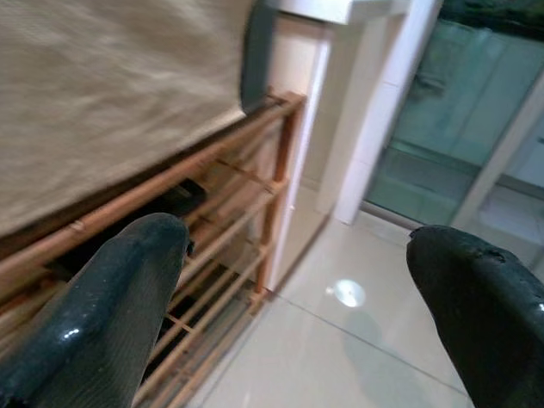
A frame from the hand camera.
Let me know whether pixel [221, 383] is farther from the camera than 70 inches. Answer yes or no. no
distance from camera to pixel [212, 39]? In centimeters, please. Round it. Around 35 centimeters.
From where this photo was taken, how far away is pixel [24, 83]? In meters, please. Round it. I'd say 0.21 meters.
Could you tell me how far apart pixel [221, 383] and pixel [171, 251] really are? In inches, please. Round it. They're about 33 inches apart.
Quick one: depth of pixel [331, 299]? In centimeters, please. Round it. Approximately 103 centimeters.
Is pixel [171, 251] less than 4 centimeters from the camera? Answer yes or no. no
